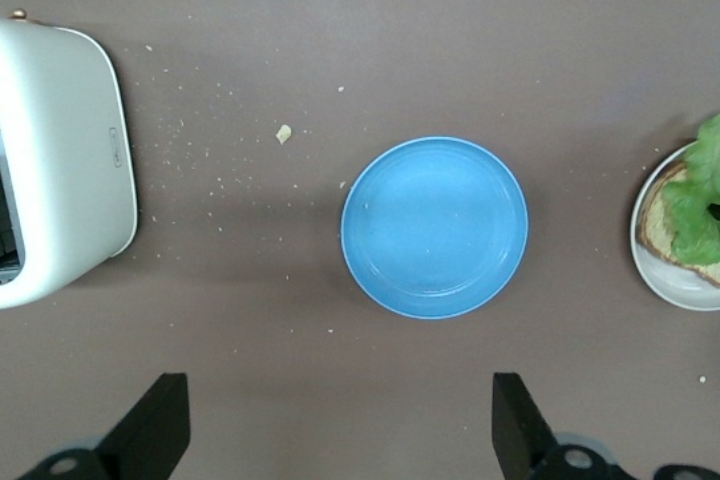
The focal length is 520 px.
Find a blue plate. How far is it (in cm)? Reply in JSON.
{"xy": [433, 220], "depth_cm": 56.0}
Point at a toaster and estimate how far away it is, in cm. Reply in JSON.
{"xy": [41, 193], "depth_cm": 37.9}
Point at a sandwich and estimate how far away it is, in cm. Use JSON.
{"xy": [679, 230], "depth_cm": 55.8}
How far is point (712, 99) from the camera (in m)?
0.558
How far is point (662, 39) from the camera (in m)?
0.542
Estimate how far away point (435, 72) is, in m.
0.535
